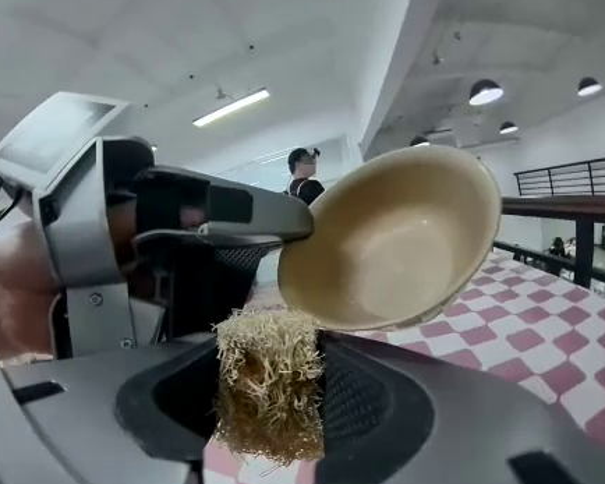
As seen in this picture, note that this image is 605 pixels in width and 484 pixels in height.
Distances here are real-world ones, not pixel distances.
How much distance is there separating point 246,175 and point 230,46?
2.142 metres

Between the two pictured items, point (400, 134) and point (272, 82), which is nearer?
point (272, 82)

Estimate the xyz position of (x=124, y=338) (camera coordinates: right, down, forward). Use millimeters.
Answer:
(-86, 50, 78)

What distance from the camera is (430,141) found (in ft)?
14.768

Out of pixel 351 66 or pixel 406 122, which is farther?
pixel 406 122

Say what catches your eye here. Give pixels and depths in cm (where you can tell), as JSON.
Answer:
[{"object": "straw-coloured scrubber", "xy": [269, 356], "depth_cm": 5.5}, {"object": "bowl", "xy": [399, 236]}]

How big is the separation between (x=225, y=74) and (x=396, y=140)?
4220 mm

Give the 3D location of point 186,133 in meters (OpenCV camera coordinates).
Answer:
(-2.303, -2.187, 3.519)

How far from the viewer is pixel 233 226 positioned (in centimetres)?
11.2

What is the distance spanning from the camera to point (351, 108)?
3123 mm

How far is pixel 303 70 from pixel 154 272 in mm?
3821

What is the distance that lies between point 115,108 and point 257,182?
9.368ft

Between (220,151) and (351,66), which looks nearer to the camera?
(351,66)

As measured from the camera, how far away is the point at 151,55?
5.601 ft

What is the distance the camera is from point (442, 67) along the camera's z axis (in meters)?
2.782

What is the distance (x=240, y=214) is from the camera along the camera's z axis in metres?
0.115

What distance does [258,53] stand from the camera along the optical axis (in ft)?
7.557

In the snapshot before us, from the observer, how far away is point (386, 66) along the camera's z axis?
4.481 feet
